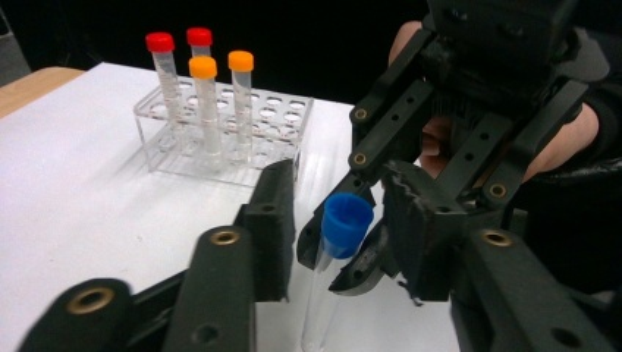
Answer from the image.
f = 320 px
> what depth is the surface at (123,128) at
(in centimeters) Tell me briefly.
The surface at (123,128) sits 38 centimeters from the camera.
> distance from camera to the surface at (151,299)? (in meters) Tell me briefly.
The surface at (151,299) appears at a camera distance of 0.06 meters.
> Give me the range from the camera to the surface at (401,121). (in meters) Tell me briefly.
The depth of the surface at (401,121) is 0.14 meters.
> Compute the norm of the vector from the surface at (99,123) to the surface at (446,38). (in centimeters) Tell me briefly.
The 3D distance between the surface at (99,123) and the surface at (446,38) comes to 39 centimeters.
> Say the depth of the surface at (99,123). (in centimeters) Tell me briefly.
From the lens, the surface at (99,123) is about 38 centimeters away.
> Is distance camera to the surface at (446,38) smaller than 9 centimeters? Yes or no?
no
